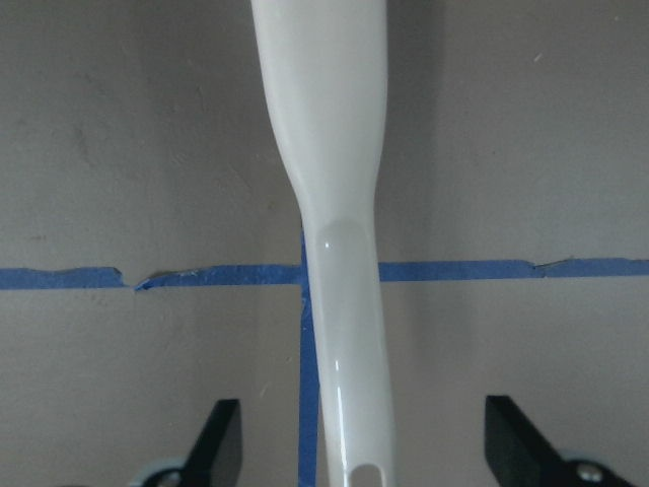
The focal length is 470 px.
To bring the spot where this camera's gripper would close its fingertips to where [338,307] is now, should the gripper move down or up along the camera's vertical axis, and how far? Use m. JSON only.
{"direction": "up", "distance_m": 0.037}

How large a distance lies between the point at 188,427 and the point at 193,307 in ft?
0.223

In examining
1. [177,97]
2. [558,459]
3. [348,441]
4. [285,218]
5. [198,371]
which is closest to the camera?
[558,459]

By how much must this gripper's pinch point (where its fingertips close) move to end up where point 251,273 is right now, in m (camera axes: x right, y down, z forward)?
(-0.046, -0.045, 0.053)

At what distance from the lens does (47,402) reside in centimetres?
22.4

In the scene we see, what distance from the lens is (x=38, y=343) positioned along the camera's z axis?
21.3cm

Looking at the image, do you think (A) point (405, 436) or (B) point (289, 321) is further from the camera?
(A) point (405, 436)

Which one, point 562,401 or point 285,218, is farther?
point 562,401

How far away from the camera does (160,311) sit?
21.5 centimetres

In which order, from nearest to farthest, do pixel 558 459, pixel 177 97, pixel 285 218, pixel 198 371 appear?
pixel 558 459 → pixel 177 97 → pixel 285 218 → pixel 198 371

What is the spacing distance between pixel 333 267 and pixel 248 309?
0.081 metres

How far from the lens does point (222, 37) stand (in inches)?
7.03

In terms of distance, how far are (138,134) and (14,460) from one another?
0.582ft

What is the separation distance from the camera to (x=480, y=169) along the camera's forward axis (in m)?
0.208

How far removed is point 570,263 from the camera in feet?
0.754

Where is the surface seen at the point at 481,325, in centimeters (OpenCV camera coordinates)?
(7.8, 4.0, 23.6)

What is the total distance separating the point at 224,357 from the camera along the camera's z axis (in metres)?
0.227

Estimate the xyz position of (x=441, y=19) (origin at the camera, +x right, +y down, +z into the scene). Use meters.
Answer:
(0.046, -0.089, 0.185)

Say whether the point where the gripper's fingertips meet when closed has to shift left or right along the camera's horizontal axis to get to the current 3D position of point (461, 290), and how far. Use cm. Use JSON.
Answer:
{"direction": "right", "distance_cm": 5.4}

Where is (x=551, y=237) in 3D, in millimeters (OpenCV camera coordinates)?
(107, -3, 224)

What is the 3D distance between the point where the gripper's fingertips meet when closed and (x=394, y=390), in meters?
0.089

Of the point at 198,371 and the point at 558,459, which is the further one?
the point at 198,371

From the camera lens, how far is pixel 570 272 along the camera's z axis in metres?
0.232

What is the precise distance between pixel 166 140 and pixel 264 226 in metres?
0.053

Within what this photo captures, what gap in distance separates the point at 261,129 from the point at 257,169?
1.7 cm

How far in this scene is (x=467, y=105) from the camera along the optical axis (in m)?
0.198

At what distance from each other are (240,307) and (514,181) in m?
0.137
